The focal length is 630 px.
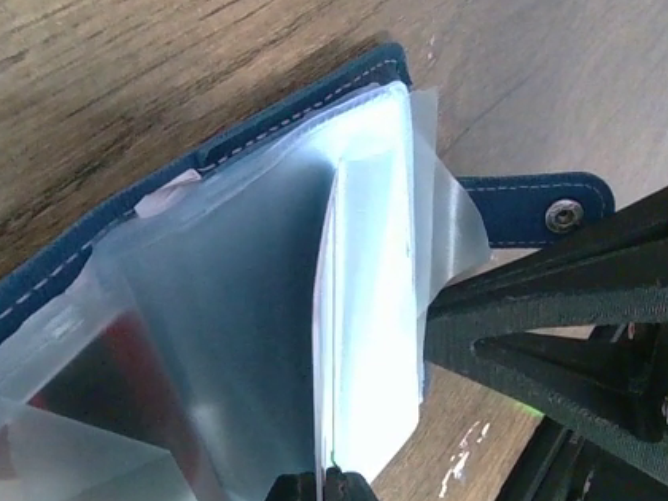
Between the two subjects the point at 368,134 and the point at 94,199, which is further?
the point at 368,134

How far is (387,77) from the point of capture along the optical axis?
0.441 feet

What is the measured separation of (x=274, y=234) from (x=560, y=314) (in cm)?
7.3

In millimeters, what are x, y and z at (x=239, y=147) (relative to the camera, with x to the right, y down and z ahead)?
(-16, -17, 107)

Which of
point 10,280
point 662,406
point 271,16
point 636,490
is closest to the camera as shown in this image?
point 10,280

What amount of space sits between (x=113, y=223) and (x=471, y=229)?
0.098 metres

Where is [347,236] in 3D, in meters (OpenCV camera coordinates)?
(0.003, -0.003, 0.124)

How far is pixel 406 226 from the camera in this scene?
13.6cm

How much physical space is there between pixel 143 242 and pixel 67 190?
14 millimetres

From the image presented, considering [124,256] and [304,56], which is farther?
[304,56]

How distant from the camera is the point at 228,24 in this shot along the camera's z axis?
0.325 ft

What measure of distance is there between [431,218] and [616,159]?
19.9 centimetres

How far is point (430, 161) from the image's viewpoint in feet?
0.460

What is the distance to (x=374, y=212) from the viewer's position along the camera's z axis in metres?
0.128

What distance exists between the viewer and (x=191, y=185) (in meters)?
0.099

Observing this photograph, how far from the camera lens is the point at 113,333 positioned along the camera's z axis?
0.092 metres

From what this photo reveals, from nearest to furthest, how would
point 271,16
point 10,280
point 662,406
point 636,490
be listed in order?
1. point 10,280
2. point 271,16
3. point 662,406
4. point 636,490

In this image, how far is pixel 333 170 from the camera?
11.9 centimetres

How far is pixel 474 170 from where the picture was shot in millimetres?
182

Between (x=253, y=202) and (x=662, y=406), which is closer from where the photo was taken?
(x=253, y=202)

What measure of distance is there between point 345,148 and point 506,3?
8.3 cm

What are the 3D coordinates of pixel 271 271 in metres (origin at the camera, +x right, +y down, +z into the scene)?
(-0.012, 0.004, 0.116)

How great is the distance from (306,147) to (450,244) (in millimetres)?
57
